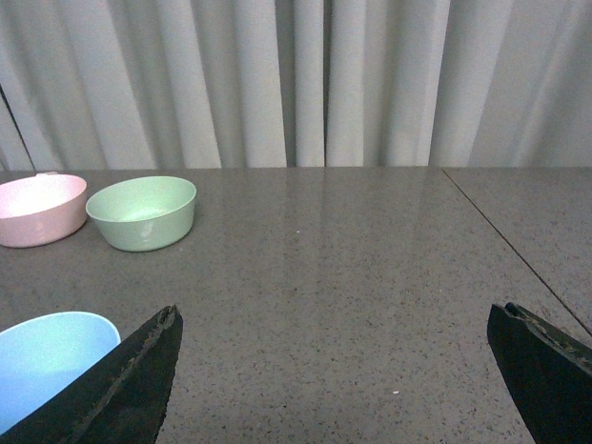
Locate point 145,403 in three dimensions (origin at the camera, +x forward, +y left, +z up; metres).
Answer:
(0.078, 0.032, -0.038)

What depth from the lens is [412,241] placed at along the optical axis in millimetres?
431

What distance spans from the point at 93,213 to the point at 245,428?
29.2 cm

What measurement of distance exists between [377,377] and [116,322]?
0.713 ft

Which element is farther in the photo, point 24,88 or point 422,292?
point 24,88

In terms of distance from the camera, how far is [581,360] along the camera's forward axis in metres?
0.073

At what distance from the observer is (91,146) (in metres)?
0.650

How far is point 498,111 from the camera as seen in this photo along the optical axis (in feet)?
2.031

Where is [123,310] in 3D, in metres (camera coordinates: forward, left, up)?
(0.332, 0.153, -0.078)

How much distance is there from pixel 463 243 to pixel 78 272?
41.3 cm

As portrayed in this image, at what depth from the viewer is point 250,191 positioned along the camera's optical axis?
55.1 centimetres

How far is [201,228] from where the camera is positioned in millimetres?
459

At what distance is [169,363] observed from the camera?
0.298 feet

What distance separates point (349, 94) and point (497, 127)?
0.852 ft

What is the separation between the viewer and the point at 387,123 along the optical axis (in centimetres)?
63.4

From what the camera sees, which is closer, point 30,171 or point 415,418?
point 415,418

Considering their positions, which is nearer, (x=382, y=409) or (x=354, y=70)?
(x=382, y=409)

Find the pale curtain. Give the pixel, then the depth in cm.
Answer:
(302, 82), 58.1 cm
